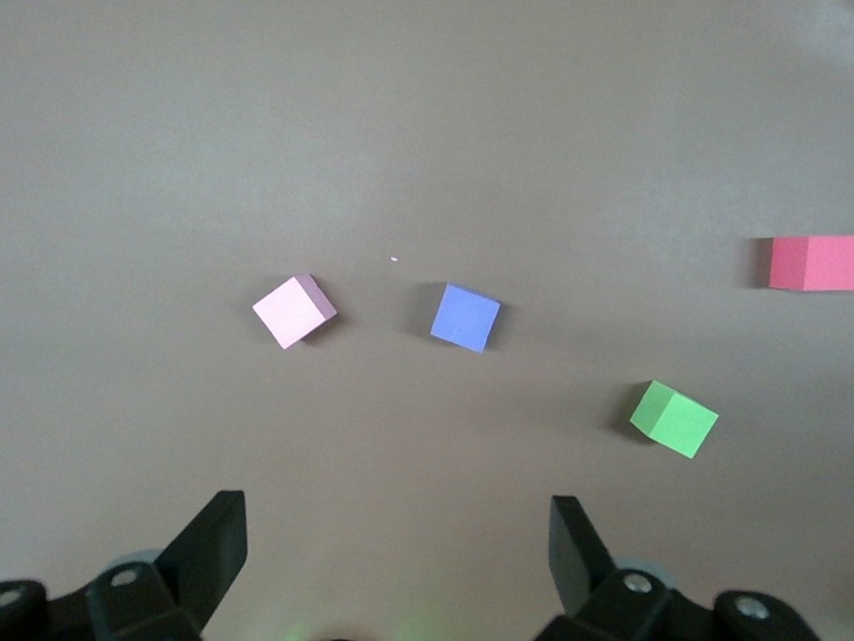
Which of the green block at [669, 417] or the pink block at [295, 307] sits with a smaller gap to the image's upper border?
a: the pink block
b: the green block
a
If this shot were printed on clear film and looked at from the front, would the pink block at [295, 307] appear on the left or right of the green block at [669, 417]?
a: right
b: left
b
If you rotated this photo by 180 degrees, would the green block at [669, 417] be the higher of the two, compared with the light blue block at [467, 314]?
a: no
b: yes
b
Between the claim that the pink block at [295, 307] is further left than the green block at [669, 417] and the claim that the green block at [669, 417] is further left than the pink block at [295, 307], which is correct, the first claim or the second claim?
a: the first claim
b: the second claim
a
